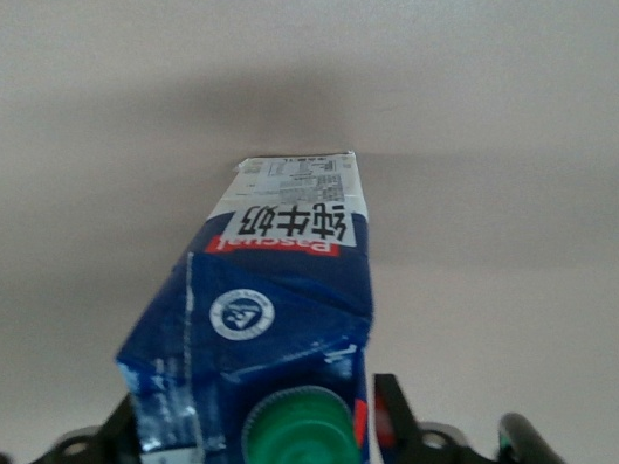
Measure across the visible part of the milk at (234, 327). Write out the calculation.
True size: about 6.5 cm
Opposite edges: (135, 327), (370, 327)
Size in pixels = 370 - 135 = 235 px
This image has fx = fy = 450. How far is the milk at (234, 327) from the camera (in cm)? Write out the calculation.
Distance from the camera = focal length * true size / size in pixels = 450 * 6.5 / 235 = 12.4 cm
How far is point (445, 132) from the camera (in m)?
0.28
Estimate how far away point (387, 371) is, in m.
0.36
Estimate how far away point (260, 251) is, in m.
0.15
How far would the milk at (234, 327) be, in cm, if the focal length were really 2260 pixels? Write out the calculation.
Distance from the camera = focal length * true size / size in pixels = 2260 * 6.5 / 235 = 62.5 cm
